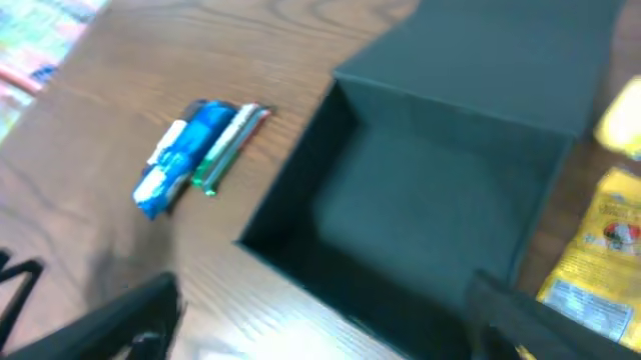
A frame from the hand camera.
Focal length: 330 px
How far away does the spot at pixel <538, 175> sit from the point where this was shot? Roughly 274 millimeters from the viewpoint.
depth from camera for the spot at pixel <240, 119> Depth: 409 millimeters.
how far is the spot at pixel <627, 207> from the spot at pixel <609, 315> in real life About 83 millimeters.
